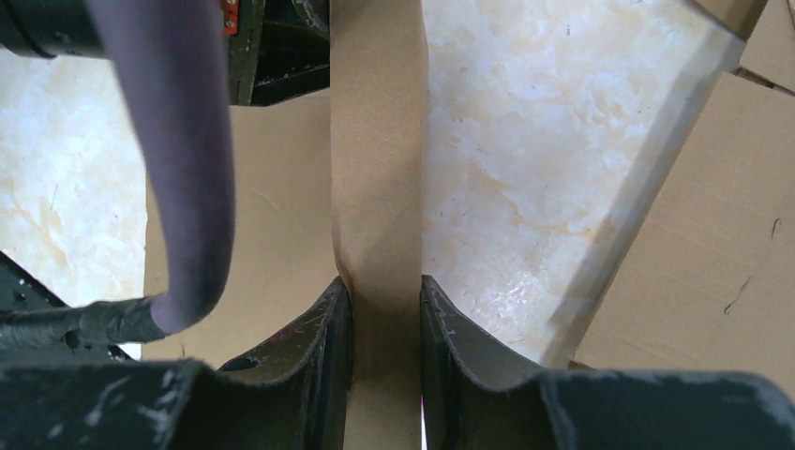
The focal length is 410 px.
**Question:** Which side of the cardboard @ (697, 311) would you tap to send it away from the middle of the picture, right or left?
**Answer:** left

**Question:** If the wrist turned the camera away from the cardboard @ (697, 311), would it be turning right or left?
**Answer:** left

